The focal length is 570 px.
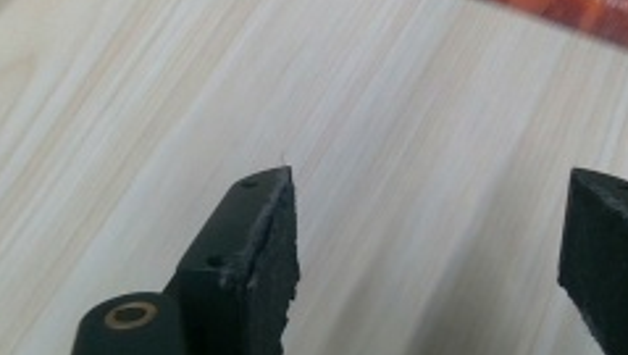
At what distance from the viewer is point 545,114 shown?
0.457 ft

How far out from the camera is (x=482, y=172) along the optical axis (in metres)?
0.14

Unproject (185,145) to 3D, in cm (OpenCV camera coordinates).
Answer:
(-3.2, -0.8, 15.1)

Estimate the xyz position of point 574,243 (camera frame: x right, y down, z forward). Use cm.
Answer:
(4.4, 1.1, 9.2)

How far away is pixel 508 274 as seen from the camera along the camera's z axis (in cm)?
12.7

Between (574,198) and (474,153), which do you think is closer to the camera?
(574,198)

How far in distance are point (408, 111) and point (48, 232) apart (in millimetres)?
94

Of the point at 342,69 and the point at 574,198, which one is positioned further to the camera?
the point at 342,69

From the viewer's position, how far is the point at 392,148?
0.14m

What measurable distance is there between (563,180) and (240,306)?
9.4 cm

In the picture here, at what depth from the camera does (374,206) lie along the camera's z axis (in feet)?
0.45

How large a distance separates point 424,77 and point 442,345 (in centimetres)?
6.8

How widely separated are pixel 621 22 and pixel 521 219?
61mm

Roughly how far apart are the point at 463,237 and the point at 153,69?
3.71 inches

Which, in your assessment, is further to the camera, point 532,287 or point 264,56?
point 264,56

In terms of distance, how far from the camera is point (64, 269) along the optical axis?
0.14m

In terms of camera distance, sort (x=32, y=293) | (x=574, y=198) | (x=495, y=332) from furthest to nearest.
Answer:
(x=32, y=293), (x=495, y=332), (x=574, y=198)

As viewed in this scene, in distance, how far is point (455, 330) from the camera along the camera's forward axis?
12.5 centimetres

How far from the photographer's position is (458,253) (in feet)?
0.43

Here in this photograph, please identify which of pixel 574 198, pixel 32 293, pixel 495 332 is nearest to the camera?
pixel 574 198

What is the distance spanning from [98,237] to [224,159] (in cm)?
3.6

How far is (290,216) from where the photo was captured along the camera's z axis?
9.9 centimetres

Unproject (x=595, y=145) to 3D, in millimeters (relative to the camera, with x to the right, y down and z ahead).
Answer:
(70, -8, 134)
